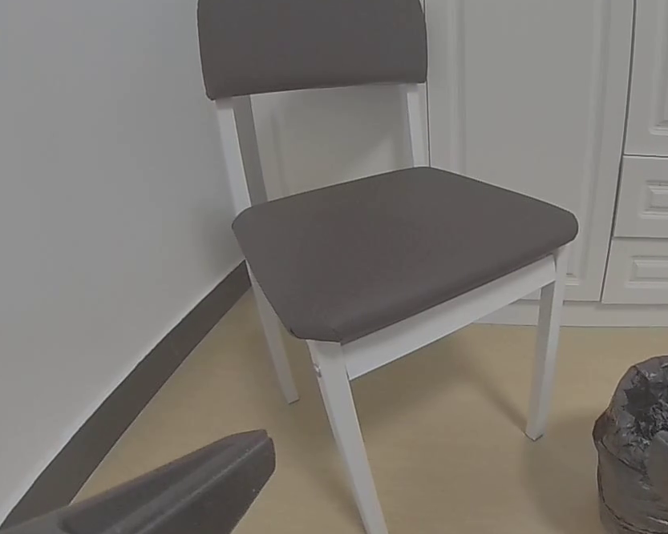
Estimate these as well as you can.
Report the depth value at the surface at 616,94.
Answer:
617 millimetres.
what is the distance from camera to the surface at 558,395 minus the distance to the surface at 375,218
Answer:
197 millimetres.
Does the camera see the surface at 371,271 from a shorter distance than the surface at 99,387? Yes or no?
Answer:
Yes.
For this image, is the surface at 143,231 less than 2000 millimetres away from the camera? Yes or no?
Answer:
Yes.
